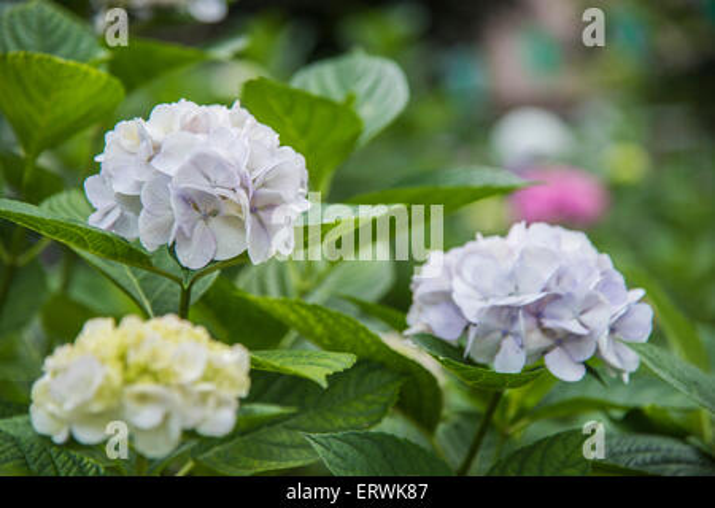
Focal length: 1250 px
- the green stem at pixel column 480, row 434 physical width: 0.005 meters
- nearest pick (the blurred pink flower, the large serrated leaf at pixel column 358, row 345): The large serrated leaf
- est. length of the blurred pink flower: 0.163 meters
